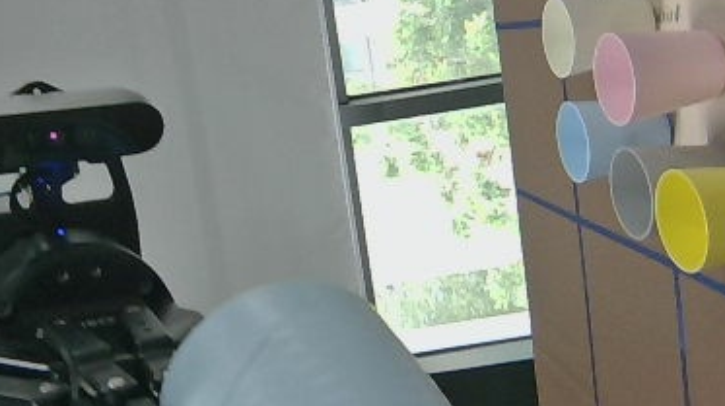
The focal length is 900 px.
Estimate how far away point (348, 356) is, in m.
0.222
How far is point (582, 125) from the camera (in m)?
0.825
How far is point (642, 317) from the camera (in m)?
0.961
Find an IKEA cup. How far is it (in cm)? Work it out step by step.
Location: (654, 74)
Edges: (659, 31), (663, 113)
Apparent size = sqrt((663 - 659)^2 + (113 - 31)^2) = 82 px
Actual size ≈ 6.5 cm
Depth = focal length * actual size / apparent size = 900 * 6.5 / 82 = 71.3 cm
